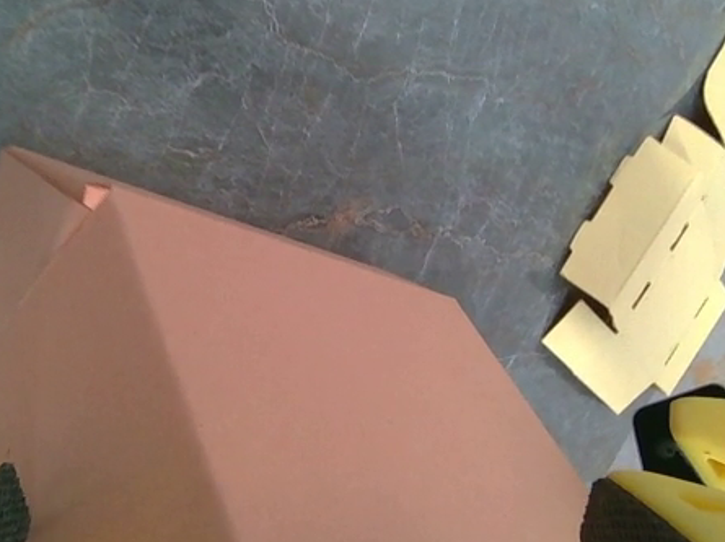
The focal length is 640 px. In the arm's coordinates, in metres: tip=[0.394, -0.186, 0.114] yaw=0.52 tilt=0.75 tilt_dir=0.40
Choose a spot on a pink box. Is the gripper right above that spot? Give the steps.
Pink box: at (272, 423)
Where the gripper would land: (304, 498)
Offset right in the image ≈ 0.004 m
Offset up in the image ≈ 0.003 m
Image right, in the arm's axes = (cos(yaw), sin(yaw)) = (cos(0.52), sin(0.52)) = (0.868, 0.497)
Image up, in the arm's axes = (-sin(yaw), cos(yaw)) = (-0.497, 0.868)
Move = offset right × image right + offset up × image up = 0.004 × (0.868, 0.497) + 0.003 × (-0.497, 0.868) = (0.002, 0.005) m
New position = tip + move = (0.394, -0.186) + (0.002, 0.005) = (0.396, -0.181) m
Length of the move = √(0.002² + 0.005²) = 0.005 m
Lined up (within 0.02 m)? 0.005 < 0.02, so yes
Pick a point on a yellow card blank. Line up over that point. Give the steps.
Yellow card blank: at (655, 261)
Where the gripper would land: (304, 498)
Offset right in the image ≈ 0.348 m
Offset up in the image ≈ -0.128 m, ignoring height (the point only appears above the landing spot because of the viewpoint)
Image right, in the arm's axes = (cos(yaw), sin(yaw)) = (cos(0.52), sin(0.52)) = (0.868, 0.497)
Image up, in the arm's axes = (-sin(yaw), cos(yaw)) = (-0.497, 0.868)
Move = offset right × image right + offset up × image up = 0.348 × (0.868, 0.497) + (-0.128) × (-0.497, 0.868) = (0.366, 0.062) m
New position = tip + move = (0.394, -0.186) + (0.366, 0.062) = (0.760, -0.124) m
Length of the move = √(0.366² + 0.062²) = 0.371 m
Lined up already (within 0.02 m)? 0.371 ≥ 0.02, so no
